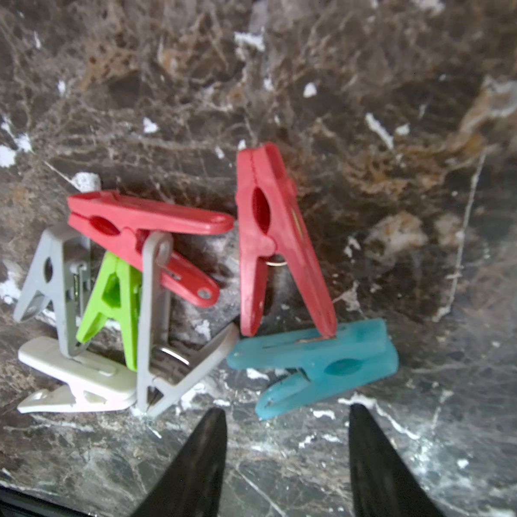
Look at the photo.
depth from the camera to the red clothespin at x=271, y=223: around 7.9 centimetres
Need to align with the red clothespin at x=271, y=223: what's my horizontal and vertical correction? left 0.5 centimetres and up 6.0 centimetres
